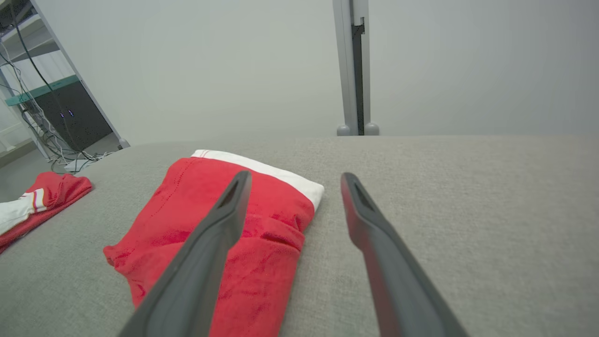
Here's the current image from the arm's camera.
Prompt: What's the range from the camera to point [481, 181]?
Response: 226 millimeters.

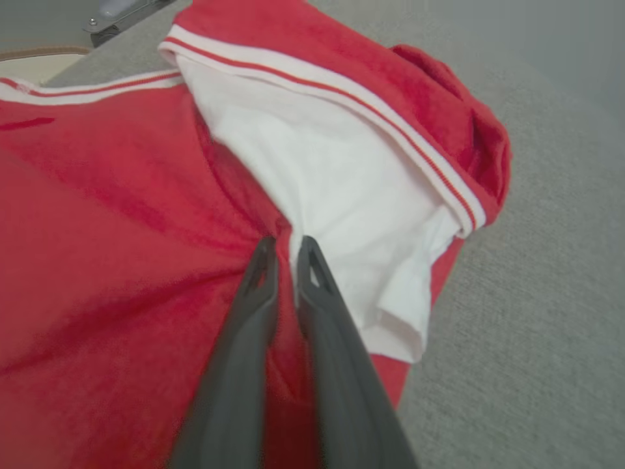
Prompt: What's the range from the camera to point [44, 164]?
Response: 118 millimeters.

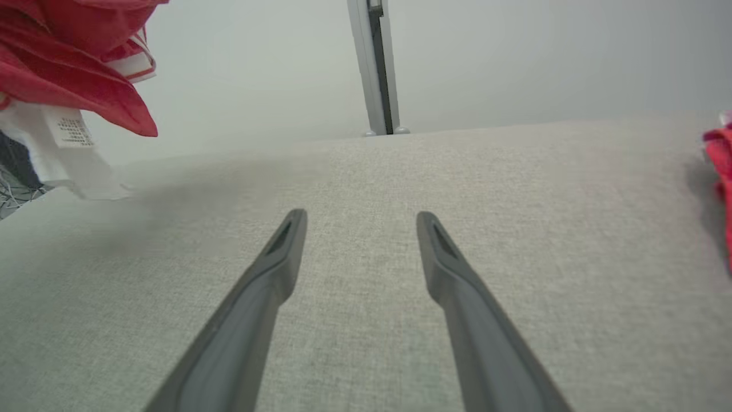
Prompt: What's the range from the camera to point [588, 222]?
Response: 180 millimeters.

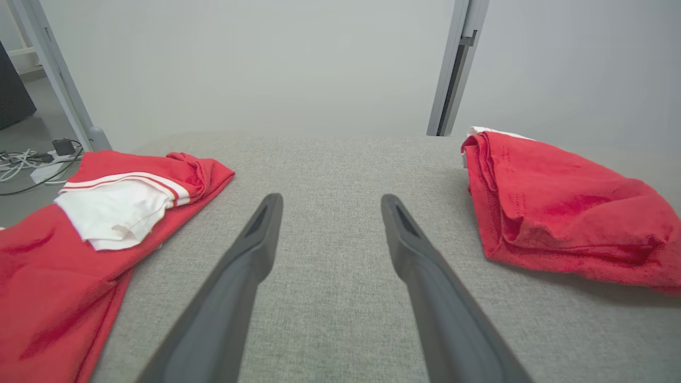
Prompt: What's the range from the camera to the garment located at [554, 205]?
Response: 194 millimeters.

